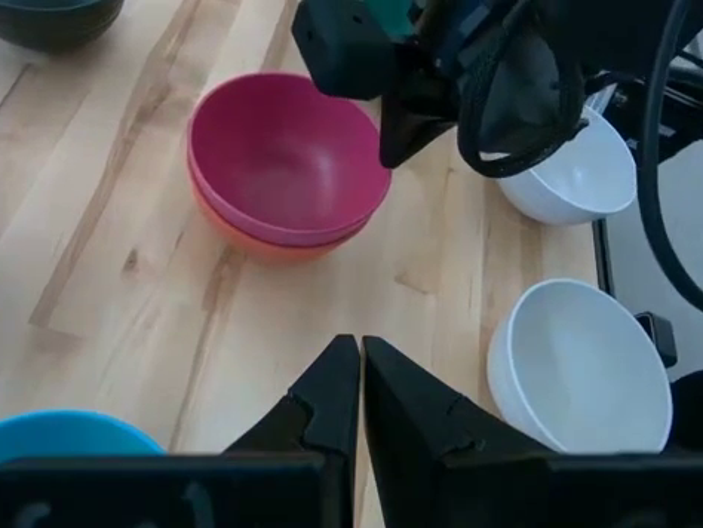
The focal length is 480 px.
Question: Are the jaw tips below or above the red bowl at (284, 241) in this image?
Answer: below

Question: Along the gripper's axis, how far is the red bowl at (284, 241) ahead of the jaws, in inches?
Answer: 8.6

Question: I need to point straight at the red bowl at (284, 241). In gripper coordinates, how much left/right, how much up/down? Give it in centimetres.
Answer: left 3.3, down 3.7

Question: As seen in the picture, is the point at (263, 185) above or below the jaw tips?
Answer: above

